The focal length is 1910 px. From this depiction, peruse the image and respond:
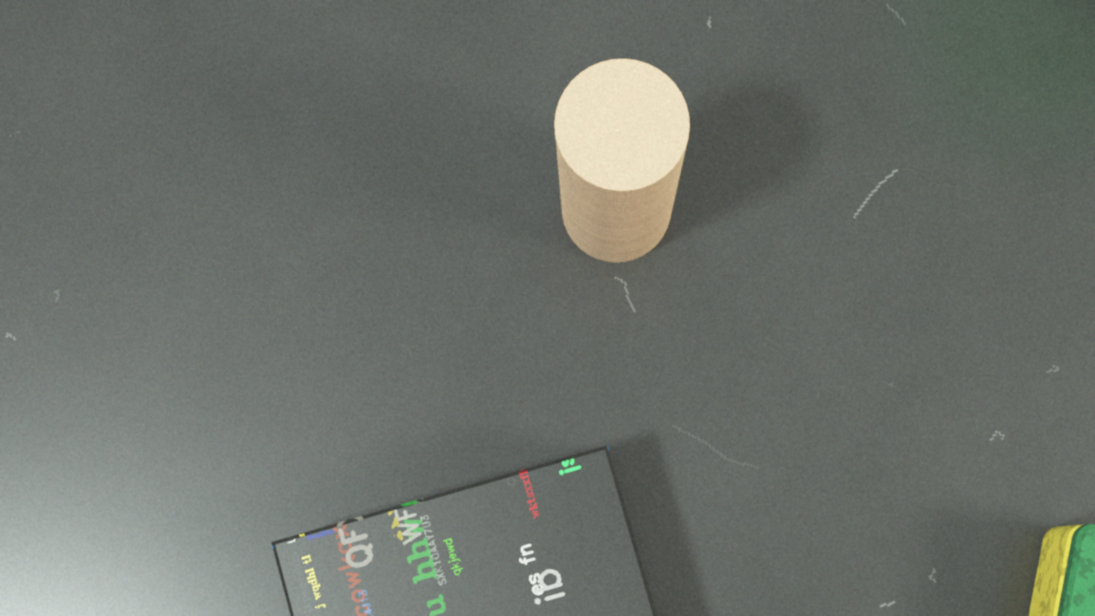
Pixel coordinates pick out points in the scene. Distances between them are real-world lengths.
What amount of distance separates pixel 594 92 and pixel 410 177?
0.090 m

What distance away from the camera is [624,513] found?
1.239 ft

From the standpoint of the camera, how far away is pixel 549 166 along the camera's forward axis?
0.416 metres

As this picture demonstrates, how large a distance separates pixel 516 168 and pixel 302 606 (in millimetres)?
106

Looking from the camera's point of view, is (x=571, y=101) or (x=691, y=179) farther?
(x=691, y=179)

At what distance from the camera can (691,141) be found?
1.366ft

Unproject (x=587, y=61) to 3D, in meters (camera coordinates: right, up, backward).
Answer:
(0.009, 0.054, -0.419)

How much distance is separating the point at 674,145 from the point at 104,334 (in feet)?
0.480

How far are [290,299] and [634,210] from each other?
0.095 m

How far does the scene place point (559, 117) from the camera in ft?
1.102

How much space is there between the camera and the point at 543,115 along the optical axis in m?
0.418

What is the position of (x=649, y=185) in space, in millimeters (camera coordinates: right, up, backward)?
(18, 22, -335)

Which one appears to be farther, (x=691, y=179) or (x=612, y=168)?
(x=691, y=179)

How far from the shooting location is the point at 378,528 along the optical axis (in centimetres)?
37.8

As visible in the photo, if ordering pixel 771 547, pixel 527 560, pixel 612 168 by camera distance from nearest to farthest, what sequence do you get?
pixel 612 168 → pixel 527 560 → pixel 771 547

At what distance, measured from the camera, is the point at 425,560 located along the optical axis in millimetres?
377

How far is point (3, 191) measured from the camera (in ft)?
1.373
